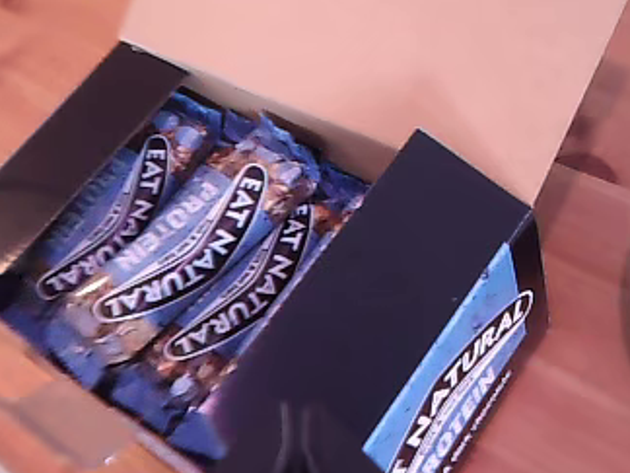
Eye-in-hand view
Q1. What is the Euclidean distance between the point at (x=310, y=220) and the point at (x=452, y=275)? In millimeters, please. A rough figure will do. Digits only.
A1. 90

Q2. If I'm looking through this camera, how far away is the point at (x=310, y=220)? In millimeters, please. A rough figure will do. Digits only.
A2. 369

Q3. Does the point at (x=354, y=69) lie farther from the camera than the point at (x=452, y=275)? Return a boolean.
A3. true

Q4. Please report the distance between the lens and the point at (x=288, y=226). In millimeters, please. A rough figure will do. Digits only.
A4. 367

